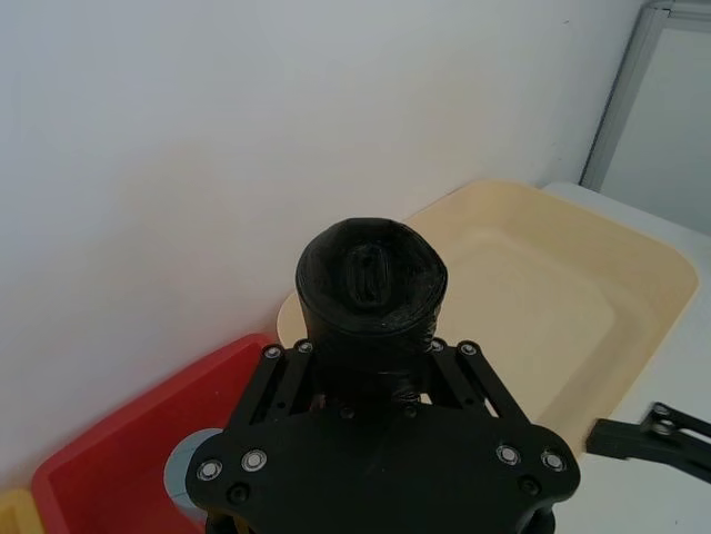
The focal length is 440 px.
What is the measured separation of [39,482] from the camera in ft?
0.916

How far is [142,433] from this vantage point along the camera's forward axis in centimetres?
32.5

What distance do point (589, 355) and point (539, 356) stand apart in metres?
0.049

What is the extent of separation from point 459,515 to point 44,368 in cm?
28.5

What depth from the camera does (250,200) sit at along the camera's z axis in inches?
12.63

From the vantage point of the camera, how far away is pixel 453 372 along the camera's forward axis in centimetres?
14.2

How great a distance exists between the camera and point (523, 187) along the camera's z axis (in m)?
0.513

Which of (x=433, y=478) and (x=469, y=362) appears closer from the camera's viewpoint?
(x=433, y=478)

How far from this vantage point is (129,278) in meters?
0.284

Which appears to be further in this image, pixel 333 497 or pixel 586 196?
pixel 586 196

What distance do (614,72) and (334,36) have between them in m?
0.560

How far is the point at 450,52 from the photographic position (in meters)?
0.393

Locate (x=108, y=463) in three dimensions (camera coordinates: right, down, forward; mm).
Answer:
(-180, 139, 316)

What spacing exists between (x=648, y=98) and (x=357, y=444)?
741mm

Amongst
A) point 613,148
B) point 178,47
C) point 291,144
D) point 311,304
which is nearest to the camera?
point 311,304

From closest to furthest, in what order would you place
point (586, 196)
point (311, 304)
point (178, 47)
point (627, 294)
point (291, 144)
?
point (311, 304), point (178, 47), point (291, 144), point (627, 294), point (586, 196)

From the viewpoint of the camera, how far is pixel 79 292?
0.872ft

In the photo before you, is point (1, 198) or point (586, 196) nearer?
point (1, 198)

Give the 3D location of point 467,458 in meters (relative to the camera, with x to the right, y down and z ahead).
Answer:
(0.025, 0.042, 0.099)

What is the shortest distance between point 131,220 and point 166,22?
0.114 meters

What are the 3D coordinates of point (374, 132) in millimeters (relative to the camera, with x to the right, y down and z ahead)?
(16, -119, 375)

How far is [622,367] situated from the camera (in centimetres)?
40.6

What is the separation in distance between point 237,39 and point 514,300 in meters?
0.370
